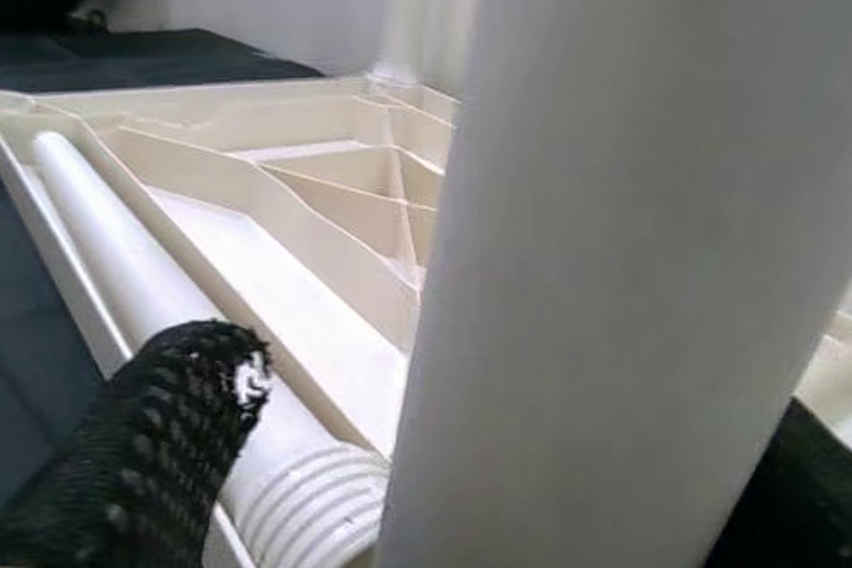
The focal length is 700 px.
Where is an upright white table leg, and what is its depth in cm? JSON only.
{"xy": [628, 263], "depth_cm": 5.5}
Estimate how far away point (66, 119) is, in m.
0.404
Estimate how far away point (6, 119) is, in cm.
39.9
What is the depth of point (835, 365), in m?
0.318
